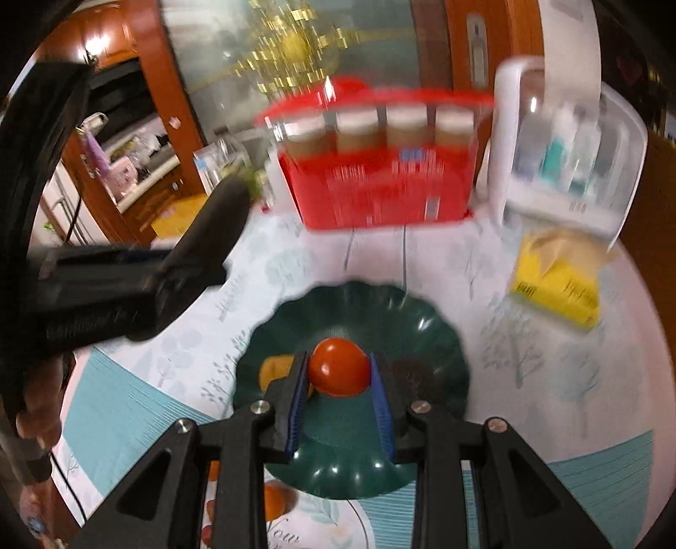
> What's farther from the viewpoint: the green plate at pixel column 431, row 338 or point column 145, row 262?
the green plate at pixel column 431, row 338
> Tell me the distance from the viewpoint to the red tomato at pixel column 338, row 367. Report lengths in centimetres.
10.5 cm
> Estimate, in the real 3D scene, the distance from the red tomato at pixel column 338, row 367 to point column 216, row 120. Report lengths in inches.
25.8 in
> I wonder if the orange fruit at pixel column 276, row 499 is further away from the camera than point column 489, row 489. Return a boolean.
true
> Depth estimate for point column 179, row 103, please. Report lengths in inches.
16.4 in
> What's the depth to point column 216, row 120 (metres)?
0.476 m
